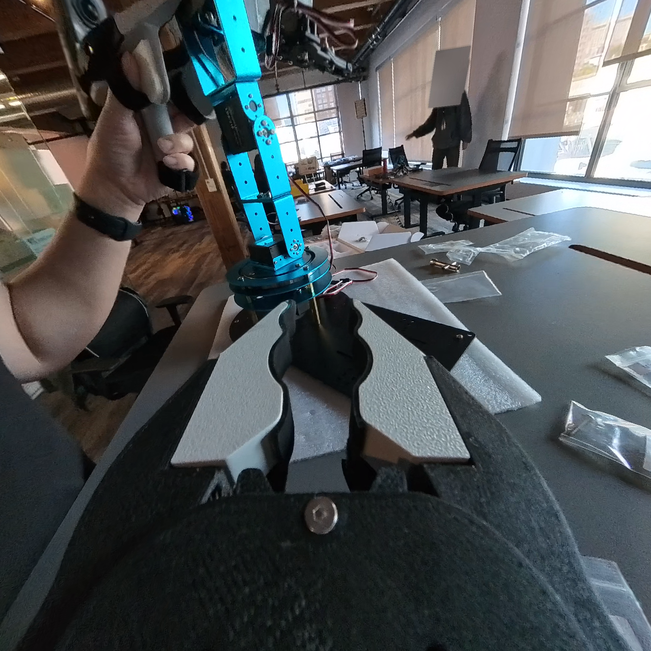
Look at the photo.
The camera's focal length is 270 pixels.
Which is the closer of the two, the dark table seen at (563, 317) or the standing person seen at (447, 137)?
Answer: The dark table
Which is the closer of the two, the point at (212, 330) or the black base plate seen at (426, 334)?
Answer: The black base plate seen at (426, 334)
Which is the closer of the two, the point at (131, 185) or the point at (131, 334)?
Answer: The point at (131, 185)
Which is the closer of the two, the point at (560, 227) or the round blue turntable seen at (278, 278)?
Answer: The round blue turntable seen at (278, 278)
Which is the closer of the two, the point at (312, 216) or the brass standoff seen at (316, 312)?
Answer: The brass standoff seen at (316, 312)
